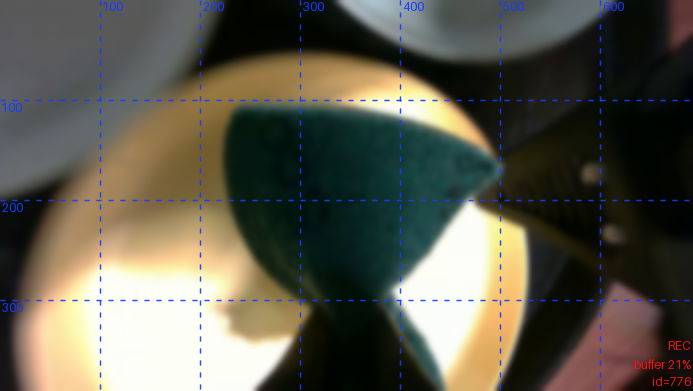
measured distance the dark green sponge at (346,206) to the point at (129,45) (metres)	0.099
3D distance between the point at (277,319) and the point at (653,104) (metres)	0.139
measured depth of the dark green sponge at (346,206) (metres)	0.078
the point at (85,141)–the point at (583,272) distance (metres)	0.249
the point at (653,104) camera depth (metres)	0.081
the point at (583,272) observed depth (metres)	0.202
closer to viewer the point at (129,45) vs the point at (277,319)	point at (129,45)
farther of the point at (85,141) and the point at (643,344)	point at (643,344)
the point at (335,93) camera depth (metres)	0.137
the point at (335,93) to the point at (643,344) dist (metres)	0.267
